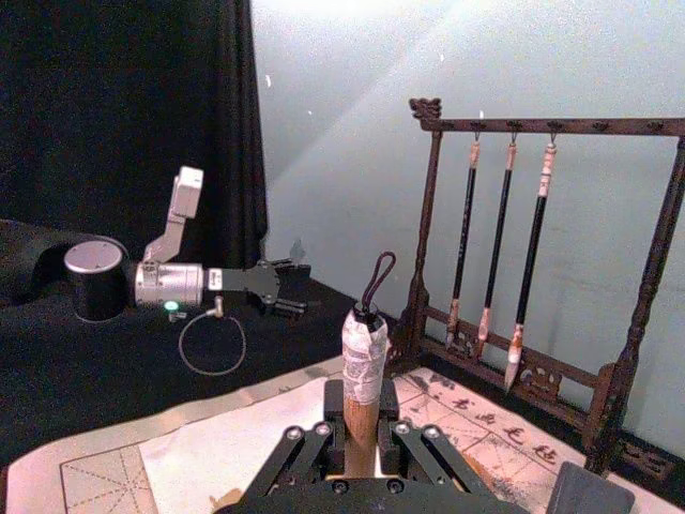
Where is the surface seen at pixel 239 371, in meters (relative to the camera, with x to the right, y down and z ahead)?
(-0.142, 0.160, 0.593)

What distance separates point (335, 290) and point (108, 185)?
0.572 m

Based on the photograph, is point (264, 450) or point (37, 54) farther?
point (37, 54)

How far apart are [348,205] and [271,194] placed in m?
0.321

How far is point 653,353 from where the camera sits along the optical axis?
47.0cm

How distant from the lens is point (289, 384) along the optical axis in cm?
56.2

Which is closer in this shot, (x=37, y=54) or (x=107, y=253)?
(x=107, y=253)

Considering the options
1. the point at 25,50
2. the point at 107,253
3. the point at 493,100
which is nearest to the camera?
the point at 107,253

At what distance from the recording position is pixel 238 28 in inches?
41.14

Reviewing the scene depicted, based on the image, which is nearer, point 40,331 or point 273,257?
point 40,331

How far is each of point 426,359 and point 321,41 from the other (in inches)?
25.87

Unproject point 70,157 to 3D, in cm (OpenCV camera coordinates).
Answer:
(-58.5, -21.6, 90.5)

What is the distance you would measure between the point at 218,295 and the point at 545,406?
0.393 meters

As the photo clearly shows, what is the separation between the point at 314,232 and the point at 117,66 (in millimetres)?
569

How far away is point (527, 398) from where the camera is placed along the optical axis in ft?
1.501

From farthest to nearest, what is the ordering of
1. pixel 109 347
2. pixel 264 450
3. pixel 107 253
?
pixel 109 347
pixel 107 253
pixel 264 450

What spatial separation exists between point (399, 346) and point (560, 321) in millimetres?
213

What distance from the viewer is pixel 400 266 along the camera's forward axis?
30.39 inches

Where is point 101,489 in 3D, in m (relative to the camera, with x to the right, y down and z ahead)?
(-0.218, 0.212, 0.380)

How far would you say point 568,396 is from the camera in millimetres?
545

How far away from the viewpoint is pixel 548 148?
40.1 centimetres

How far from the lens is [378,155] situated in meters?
0.778

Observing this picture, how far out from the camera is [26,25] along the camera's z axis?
32.49 inches
